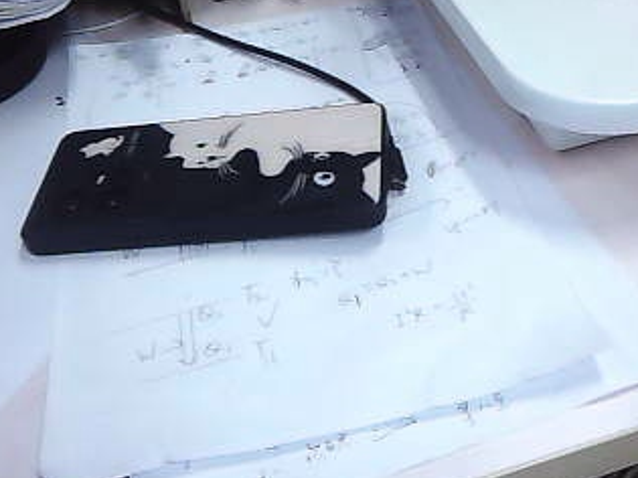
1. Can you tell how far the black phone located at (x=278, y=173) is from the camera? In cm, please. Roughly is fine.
Roughly 42 cm
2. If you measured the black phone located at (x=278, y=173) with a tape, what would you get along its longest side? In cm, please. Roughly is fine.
Roughly 17 cm
